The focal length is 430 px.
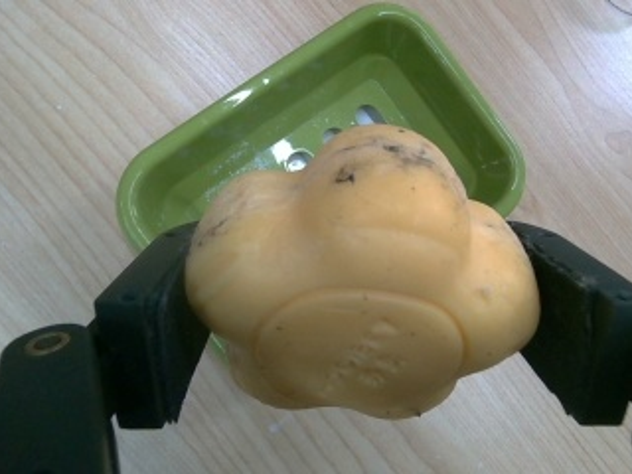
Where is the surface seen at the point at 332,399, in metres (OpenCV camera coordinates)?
(0.003, 0.027, 0.072)

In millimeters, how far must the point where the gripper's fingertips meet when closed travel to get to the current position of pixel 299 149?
76

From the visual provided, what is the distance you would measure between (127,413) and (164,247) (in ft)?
0.094

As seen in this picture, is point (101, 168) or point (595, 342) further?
point (101, 168)

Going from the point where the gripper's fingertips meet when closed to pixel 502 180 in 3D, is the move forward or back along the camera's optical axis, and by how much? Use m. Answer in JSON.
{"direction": "forward", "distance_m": 0.052}

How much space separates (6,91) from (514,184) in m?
0.201

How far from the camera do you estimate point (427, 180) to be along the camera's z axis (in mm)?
63

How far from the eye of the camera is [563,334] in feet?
0.228

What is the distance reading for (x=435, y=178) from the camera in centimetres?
6.3

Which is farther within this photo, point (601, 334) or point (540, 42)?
point (540, 42)

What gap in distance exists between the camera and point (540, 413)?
0.601ft

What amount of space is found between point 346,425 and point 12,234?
150mm

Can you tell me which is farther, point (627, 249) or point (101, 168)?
point (627, 249)

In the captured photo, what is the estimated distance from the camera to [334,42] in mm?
156

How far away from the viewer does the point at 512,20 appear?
8.04 inches

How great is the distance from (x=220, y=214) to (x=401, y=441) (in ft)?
0.478

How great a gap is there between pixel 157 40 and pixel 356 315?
16.8 centimetres

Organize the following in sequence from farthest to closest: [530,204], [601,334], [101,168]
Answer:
[530,204] > [101,168] > [601,334]

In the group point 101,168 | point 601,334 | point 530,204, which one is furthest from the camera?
point 530,204

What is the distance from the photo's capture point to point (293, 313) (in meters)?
0.064

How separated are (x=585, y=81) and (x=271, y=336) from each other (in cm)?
21.8

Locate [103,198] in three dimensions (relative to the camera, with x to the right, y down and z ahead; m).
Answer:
(-0.084, -0.015, 0.172)

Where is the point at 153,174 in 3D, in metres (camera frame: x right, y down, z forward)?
(-0.054, -0.021, 0.144)

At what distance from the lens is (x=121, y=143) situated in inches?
6.91

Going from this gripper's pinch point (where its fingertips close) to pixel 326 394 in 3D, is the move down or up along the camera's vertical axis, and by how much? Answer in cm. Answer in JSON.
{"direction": "down", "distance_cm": 1.9}

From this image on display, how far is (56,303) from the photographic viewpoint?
0.545ft

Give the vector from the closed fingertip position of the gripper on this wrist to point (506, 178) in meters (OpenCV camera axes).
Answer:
(0.061, -0.029, 0.050)
